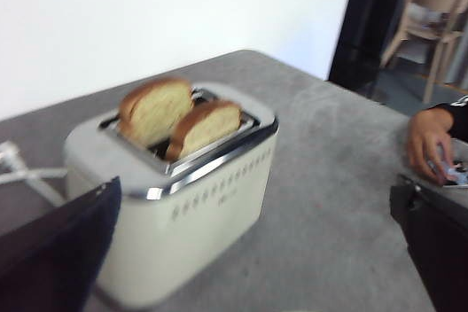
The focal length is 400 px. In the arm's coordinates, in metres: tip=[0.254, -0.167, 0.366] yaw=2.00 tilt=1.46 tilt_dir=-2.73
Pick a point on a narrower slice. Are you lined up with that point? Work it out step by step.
Narrower slice: at (155, 111)
Going straight down, the gripper lands: below the picture
Offset right in the picture: about -0.103 m
Offset up in the picture: about 0.319 m
Picture right, in the arm's axes = (cos(yaw), sin(yaw)) = (cos(2.00), sin(2.00)) = (-0.416, 0.909)
Picture up, in the arm's axes = (-sin(yaw), cos(yaw)) = (-0.909, -0.416)
Move = offset right * picture right + offset up * picture up = -0.103 * (-0.416, 0.909) + 0.319 * (-0.909, -0.416) = (-0.247, -0.226) m
Goal = tip + move = (0.254, -0.167) + (-0.247, -0.226) = (0.007, -0.393) m
Length of the move = sqrt((-0.247)^2 + (-0.226)^2) = 0.335 m
Lined up (within 0.02 m)? 0.335 >= 0.02, so no
